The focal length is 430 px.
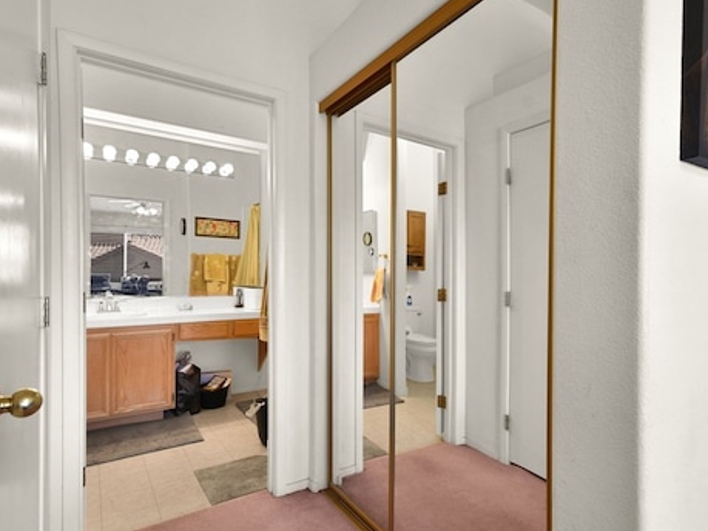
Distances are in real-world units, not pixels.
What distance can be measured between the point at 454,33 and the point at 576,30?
706 mm

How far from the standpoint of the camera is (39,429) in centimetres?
141

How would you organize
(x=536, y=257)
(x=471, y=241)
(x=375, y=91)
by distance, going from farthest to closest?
(x=375, y=91) > (x=471, y=241) > (x=536, y=257)

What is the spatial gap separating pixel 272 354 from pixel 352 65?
1.51 metres

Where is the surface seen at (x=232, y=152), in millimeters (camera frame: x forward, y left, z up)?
(3922, 1043, 988)

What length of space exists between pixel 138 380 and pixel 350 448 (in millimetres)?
1753

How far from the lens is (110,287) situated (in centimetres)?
361

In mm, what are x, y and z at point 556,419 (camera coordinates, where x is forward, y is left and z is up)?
(1059, -525, -398)

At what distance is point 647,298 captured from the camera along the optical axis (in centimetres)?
88

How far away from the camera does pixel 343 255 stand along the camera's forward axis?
7.71 ft

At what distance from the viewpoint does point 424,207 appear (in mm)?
2015

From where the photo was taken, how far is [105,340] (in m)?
3.14

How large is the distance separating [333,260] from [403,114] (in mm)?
832

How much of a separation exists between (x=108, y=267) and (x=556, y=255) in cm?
350

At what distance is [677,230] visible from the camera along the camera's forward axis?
37.6 inches

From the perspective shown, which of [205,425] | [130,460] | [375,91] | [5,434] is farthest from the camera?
[205,425]

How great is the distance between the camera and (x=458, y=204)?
186 centimetres

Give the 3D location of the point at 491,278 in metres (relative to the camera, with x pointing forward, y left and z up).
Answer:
(1.64, -0.54, -0.05)

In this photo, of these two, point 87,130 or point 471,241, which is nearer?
point 471,241

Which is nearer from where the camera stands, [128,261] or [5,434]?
[5,434]

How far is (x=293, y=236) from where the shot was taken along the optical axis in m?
2.38

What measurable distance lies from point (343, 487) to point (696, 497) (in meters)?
1.76

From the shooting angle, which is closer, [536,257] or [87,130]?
[536,257]
